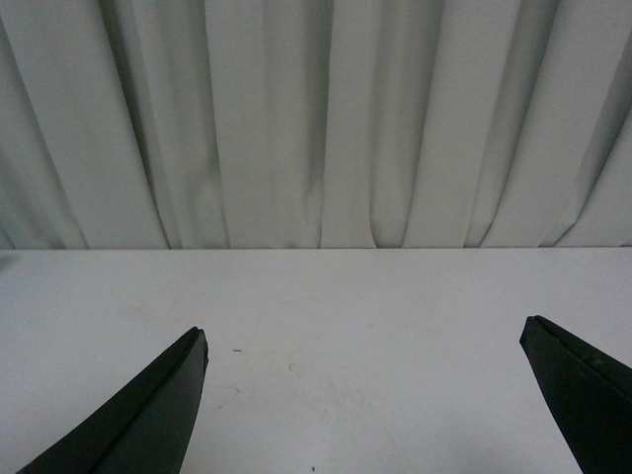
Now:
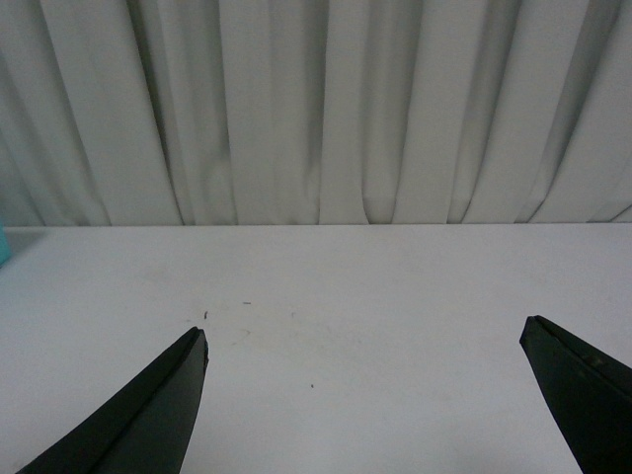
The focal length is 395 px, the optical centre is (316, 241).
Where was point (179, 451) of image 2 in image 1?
on the gripper
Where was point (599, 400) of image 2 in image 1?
on the gripper
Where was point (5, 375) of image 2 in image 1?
out of view
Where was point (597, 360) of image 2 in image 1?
on the gripper
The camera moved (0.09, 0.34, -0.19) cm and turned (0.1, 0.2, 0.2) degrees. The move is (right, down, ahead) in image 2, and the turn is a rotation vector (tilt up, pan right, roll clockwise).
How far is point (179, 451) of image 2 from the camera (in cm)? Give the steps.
Match in image 1: it moves with the camera, so can't triangulate
Depth by eye ≈ 8.5 cm
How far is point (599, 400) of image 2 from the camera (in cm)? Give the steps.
Match in image 1: it moves with the camera, so can't triangulate
Depth by eye ≈ 7.5 cm
